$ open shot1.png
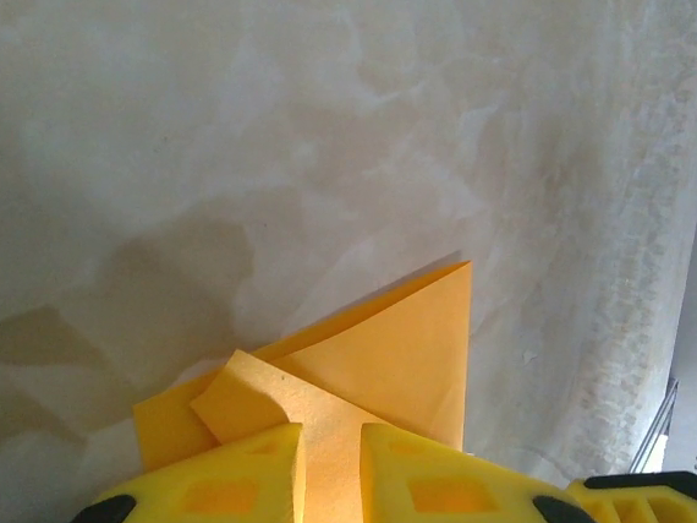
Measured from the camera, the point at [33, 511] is 60 millimetres away.
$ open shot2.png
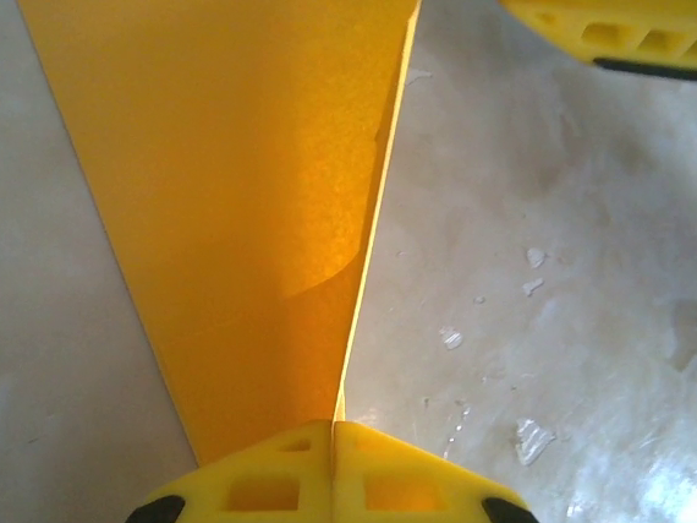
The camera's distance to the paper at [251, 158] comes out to 109 millimetres.
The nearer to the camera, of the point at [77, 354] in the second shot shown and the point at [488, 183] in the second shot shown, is the point at [77, 354] in the second shot shown.
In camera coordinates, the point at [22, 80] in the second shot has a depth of 89 millimetres.
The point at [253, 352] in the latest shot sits 102 millimetres from the camera.
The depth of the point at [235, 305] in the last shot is 101 millimetres.
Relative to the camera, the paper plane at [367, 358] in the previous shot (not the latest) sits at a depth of 108 millimetres.
